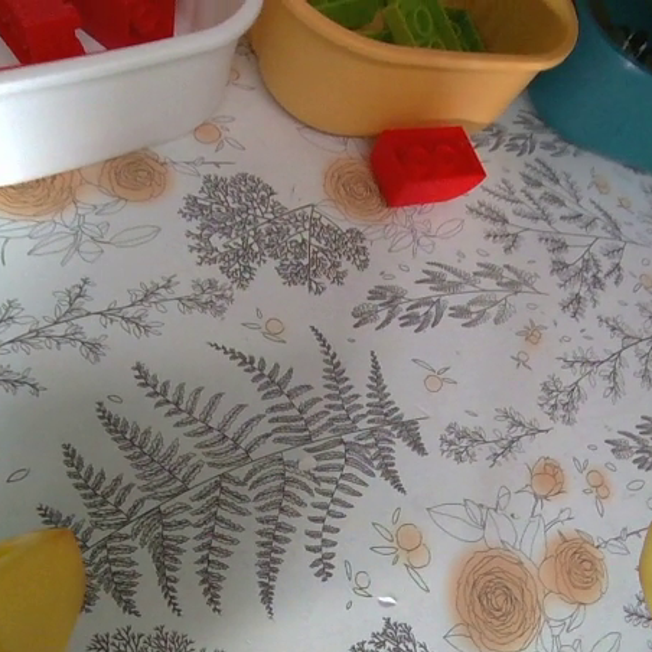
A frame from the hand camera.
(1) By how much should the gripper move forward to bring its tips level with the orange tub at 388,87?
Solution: Approx. 0.206 m.
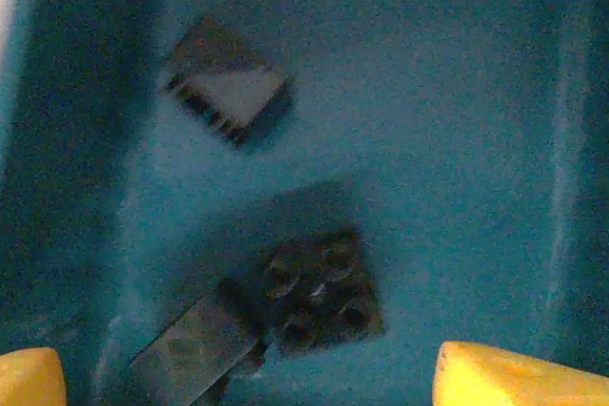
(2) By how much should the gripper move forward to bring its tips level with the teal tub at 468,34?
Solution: Approx. 0.107 m.
